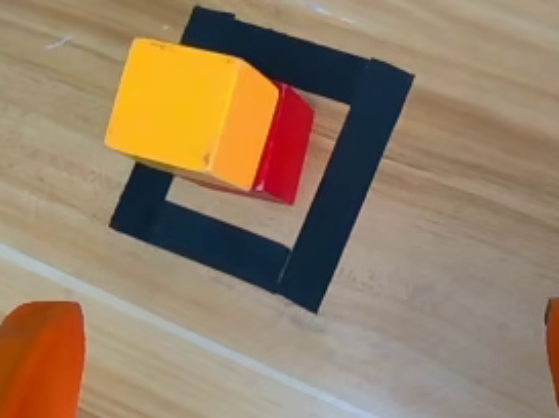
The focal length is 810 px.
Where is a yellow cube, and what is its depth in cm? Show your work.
Pixel: (191, 113)
Endpoints: (117, 91), (267, 132)
Span in the image = sqrt((267 - 117)^2 + (132 - 91)^2) = 156 px
Actual span ≈ 5.2 cm
Depth = focal length * actual span / span in the image = 810 * 5.2 / 156 = 27.0 cm
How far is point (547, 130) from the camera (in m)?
0.301
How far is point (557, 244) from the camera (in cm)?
29.8
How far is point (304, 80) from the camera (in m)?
0.330
